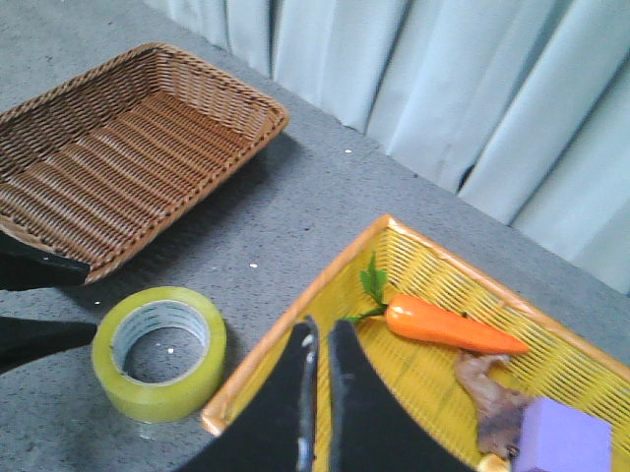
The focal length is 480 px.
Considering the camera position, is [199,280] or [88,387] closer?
[88,387]

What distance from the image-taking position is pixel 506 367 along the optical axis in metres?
0.49

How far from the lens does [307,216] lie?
594mm

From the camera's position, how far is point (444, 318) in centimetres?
47.4

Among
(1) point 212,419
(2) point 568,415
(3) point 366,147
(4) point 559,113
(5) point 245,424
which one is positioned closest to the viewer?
(5) point 245,424

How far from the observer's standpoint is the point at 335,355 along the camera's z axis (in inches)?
3.66

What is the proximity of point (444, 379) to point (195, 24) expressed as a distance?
2.162 ft

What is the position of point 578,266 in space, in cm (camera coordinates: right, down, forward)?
(32.6, 5.2, 61.0)

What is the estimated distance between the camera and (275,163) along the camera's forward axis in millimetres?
646

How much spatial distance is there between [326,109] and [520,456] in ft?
1.67

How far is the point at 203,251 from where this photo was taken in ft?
1.77

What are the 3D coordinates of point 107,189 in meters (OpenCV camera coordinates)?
(-0.242, -0.042, 0.556)

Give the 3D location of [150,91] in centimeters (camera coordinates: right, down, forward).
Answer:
(-23.2, -18.4, 66.8)

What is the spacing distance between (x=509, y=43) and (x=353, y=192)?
9.73 inches

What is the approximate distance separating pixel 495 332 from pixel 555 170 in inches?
8.97

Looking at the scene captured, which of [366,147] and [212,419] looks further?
[366,147]

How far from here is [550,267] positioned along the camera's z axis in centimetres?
60.3

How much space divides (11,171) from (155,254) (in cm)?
19.1

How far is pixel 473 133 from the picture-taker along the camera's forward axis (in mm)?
570

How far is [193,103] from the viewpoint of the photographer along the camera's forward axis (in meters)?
0.67

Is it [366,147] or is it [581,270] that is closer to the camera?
[581,270]

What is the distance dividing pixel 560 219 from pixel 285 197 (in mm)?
341

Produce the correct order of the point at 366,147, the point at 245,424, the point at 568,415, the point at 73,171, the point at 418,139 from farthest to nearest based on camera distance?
the point at 366,147 > the point at 418,139 > the point at 73,171 > the point at 568,415 > the point at 245,424
